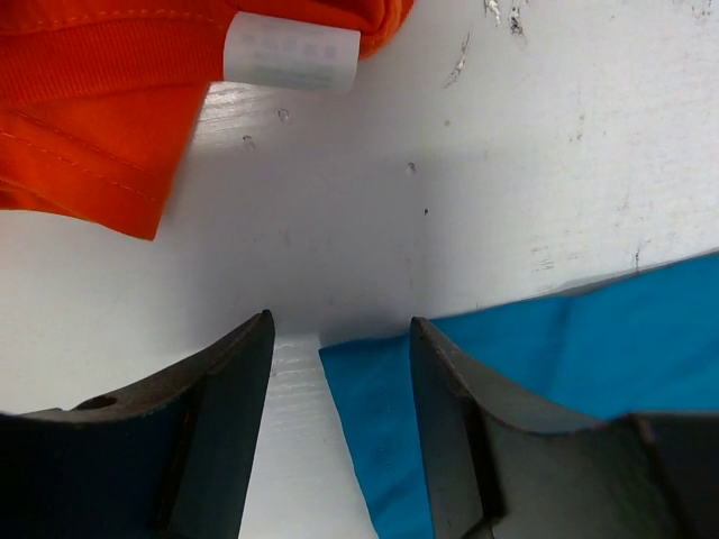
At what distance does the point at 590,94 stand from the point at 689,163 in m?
0.048

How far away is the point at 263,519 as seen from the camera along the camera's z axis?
0.640ft

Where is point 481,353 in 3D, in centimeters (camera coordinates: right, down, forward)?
(4.8, 3.1, 17.0)

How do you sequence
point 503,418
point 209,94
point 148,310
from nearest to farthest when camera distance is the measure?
point 503,418 → point 209,94 → point 148,310

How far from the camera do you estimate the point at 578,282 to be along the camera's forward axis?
0.539 feet

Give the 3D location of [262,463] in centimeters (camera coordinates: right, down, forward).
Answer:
(-3.9, 7.9, 18.1)

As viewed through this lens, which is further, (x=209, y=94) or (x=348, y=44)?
(x=209, y=94)

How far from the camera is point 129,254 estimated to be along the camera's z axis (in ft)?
0.446

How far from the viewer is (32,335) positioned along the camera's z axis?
0.143 meters

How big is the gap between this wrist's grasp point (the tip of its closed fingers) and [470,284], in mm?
49

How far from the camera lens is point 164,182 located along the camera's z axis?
0.385 feet

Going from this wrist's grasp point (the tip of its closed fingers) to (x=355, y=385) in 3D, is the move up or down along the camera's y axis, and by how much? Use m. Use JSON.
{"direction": "down", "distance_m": 0.026}

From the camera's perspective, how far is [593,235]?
0.514 ft

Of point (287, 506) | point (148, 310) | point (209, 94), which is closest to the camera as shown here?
point (209, 94)

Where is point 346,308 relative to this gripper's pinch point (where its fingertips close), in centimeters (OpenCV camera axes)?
(0.2, -0.5, 0.6)

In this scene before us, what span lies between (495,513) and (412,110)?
4.20 inches

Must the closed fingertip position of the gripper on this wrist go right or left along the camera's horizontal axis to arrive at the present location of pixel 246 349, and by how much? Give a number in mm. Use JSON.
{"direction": "left", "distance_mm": 23}

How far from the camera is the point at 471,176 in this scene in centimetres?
14.1

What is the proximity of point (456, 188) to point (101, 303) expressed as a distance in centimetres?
12.1

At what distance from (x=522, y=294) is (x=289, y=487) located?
127 mm

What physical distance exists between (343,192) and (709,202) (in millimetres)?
134

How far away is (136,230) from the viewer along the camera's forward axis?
0.116 m

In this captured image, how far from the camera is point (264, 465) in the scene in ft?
0.595

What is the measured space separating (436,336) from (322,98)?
7.4 centimetres

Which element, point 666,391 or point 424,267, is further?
point 666,391

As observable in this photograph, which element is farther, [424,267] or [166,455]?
[424,267]

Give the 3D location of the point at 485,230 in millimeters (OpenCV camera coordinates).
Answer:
(44, -14, 150)
